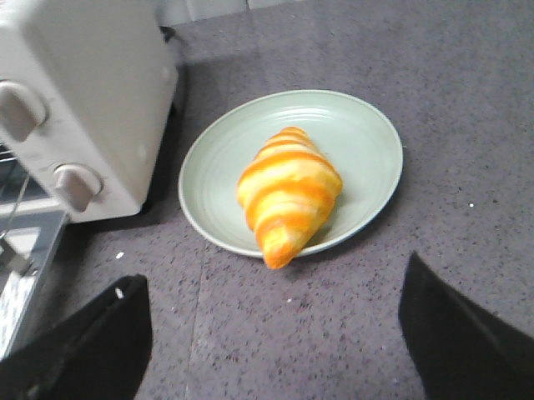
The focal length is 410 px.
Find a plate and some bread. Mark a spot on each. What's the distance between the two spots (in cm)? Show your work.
Plate: at (351, 132), depth ≈ 38.8 cm
Bread: at (289, 187), depth ≈ 29.7 cm
Difference in the image plane ≈ 8.2 cm
Depth difference = 38.8 - 29.7 = 9.1 cm
Straight-line distance = √(difference in the image plane² + depth difference²) = √(8.2² + 9.1²) = 12.2 cm
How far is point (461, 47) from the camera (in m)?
0.457
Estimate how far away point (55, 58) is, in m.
0.259
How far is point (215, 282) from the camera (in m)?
0.329
